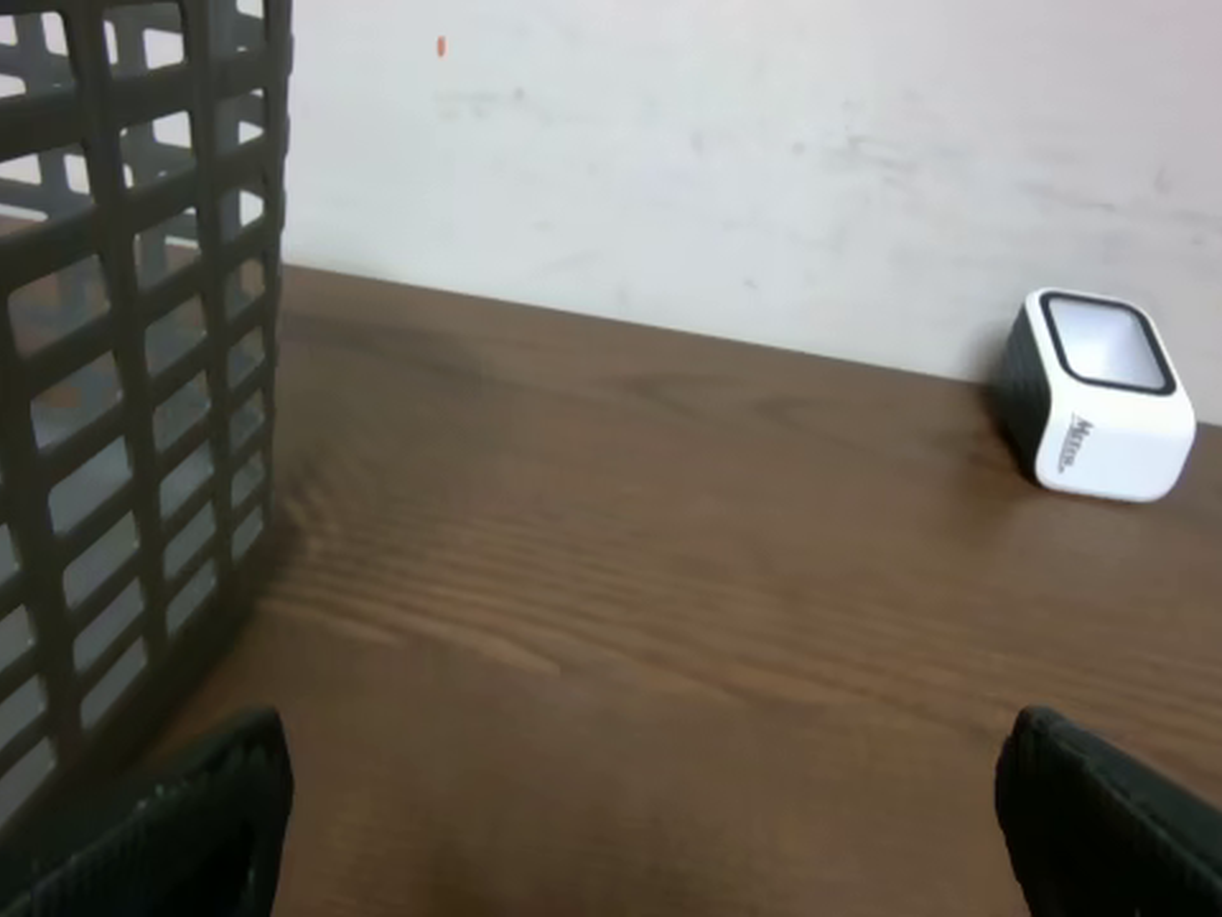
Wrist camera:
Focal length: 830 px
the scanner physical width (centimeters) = 12
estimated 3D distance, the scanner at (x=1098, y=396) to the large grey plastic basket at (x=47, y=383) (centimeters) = 48
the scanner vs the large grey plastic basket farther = scanner
